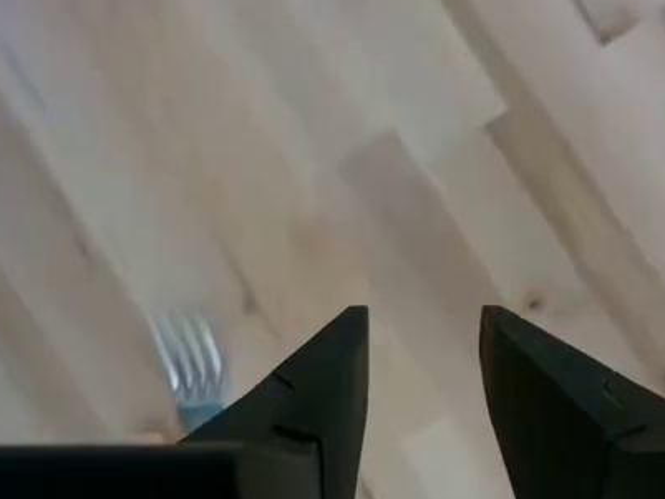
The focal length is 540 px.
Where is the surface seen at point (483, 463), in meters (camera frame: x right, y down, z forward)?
(0.064, 0.091, 0.224)

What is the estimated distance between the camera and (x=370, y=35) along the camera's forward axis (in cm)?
22.0

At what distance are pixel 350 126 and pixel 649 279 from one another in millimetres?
137

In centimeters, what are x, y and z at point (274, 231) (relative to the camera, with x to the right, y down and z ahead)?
(-2.4, -0.8, 23.2)

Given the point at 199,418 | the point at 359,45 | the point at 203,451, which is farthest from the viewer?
the point at 199,418

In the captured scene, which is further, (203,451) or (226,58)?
(226,58)

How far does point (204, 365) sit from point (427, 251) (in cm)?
10.8

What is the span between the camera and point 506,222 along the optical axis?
8.50 inches

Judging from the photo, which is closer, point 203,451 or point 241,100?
point 203,451

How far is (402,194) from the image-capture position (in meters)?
0.222

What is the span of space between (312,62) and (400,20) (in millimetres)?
40

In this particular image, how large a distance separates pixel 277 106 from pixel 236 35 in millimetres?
34

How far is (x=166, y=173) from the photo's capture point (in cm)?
23.8

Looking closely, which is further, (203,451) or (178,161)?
(178,161)

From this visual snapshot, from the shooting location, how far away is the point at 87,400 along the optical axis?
25.1 centimetres

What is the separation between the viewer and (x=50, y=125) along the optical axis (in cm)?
24.5

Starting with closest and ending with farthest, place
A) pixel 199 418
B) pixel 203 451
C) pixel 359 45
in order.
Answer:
pixel 203 451 < pixel 359 45 < pixel 199 418

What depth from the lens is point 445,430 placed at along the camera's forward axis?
0.226m

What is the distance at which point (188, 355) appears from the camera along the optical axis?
0.242 m

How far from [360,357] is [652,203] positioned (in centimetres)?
17.6

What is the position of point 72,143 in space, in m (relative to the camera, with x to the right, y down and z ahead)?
(-0.112, -0.046, 0.244)

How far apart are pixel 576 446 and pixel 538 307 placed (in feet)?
0.527

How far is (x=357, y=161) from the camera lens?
22.4cm
